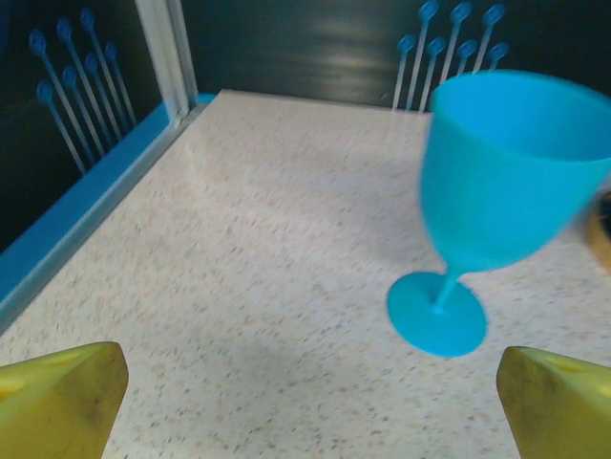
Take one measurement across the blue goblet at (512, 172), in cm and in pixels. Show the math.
Physical size ≈ 18.1 cm
Endpoints: (471, 350), (535, 73)
Apparent size = √((535 - 471)² + (350 - 73)²) = 284 px
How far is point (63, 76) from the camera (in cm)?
37.5
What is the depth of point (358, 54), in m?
0.490
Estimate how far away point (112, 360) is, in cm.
8.9
